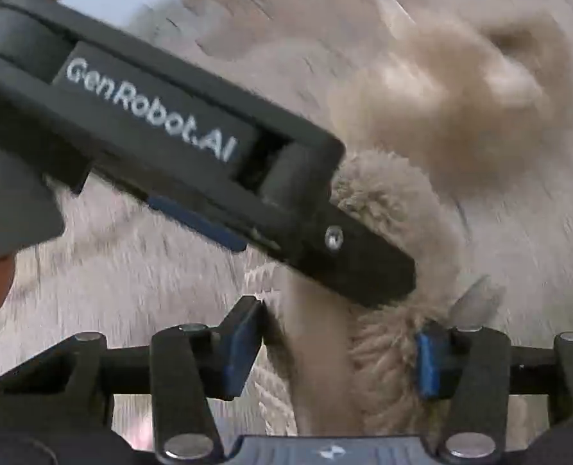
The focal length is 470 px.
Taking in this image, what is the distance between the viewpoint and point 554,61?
0.293 m

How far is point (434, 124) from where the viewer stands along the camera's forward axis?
0.903 ft

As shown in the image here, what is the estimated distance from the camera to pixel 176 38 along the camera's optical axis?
527mm

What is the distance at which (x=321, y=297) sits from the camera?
13.1 centimetres

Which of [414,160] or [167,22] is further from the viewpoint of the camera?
[167,22]

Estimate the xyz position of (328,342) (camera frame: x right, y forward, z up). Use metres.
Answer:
(0.011, 0.130, -0.030)

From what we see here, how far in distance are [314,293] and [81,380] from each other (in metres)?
0.072

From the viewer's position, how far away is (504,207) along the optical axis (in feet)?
1.023

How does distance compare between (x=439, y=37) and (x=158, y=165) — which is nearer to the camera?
(x=158, y=165)

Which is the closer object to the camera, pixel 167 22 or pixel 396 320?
pixel 396 320

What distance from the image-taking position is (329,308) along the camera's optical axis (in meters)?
0.130

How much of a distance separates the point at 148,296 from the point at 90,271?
0.060 metres

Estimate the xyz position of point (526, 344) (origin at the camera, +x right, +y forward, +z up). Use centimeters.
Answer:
(13.9, 25.4, -6.9)

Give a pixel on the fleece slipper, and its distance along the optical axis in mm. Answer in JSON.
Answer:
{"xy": [378, 328], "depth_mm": 127}

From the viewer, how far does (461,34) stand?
279 mm

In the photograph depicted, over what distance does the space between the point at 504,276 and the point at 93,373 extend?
26.7cm

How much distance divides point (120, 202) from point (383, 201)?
0.308 m

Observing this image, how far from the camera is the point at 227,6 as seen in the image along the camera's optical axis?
55.2 centimetres
